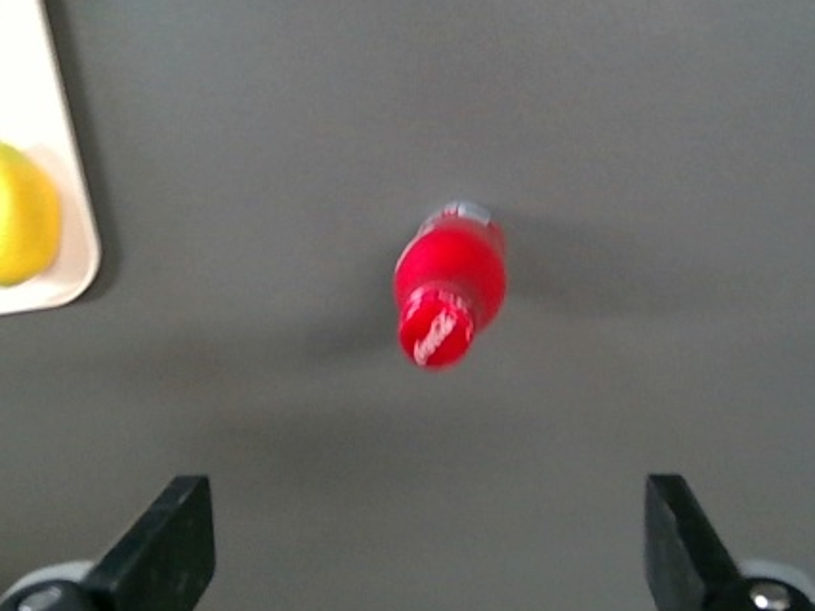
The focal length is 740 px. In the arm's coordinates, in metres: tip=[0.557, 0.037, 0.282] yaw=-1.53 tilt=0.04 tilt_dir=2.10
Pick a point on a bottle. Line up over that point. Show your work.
Bottle: at (451, 277)
Going straight down, the gripper lands at: (451, 340)
Offset right in the picture ≈ 0.000 m
Offset up in the picture ≈ 0.017 m
Picture right, in the arm's axes = (cos(yaw), sin(yaw)) = (cos(-1.53), sin(-1.53)) = (0.041, -0.999)
Picture up, in the arm's axes = (-sin(yaw), cos(yaw)) = (0.999, 0.041)
Move = offset right * picture right + offset up * picture up = 0.000 * (0.041, -0.999) + 0.017 * (0.999, 0.041) = (0.017, 0.001) m
New position = tip + move = (0.557, 0.037) + (0.017, 0.001) = (0.574, 0.038) m
Length of the move = sqrt(0.017^2 + 0.001^2) = 0.017 m
Lined up already (within 0.02 m)? 0.017 < 0.02, so yes
